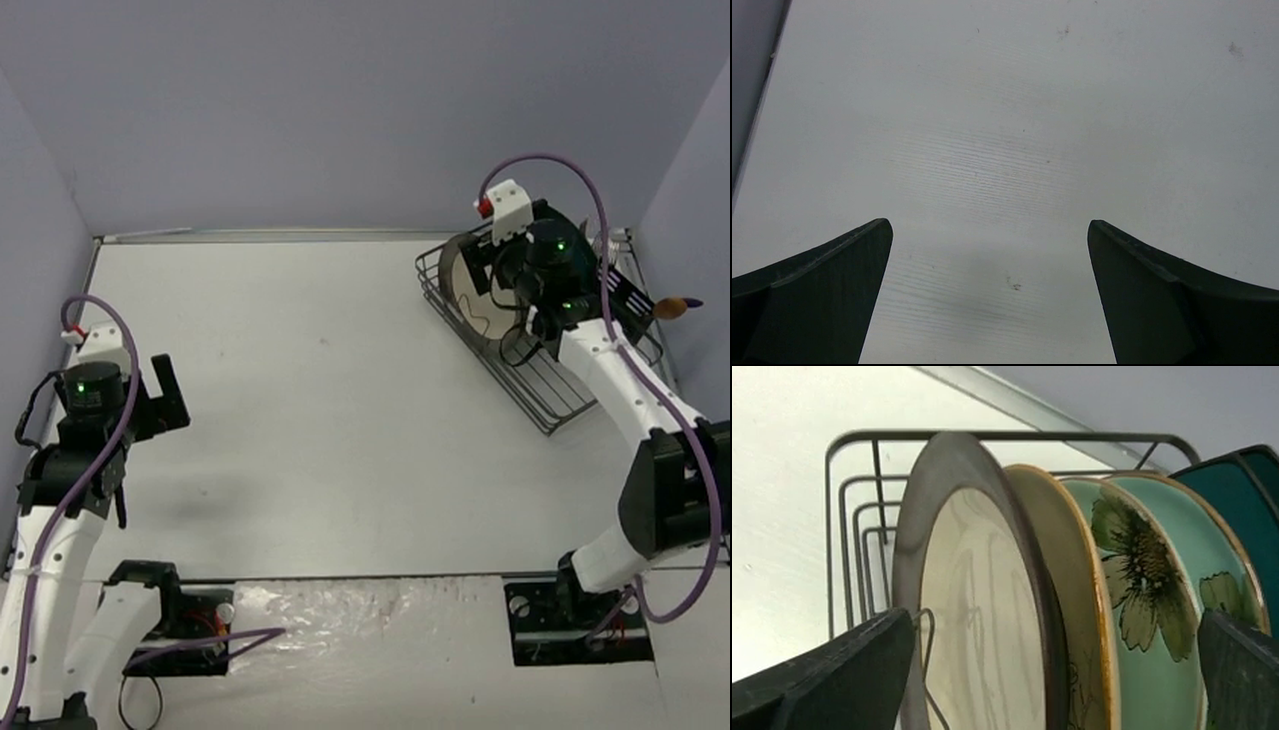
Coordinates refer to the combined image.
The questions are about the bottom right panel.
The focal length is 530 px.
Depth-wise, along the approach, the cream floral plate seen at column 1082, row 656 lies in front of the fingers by 2.1 cm.
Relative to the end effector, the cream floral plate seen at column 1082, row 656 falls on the right.
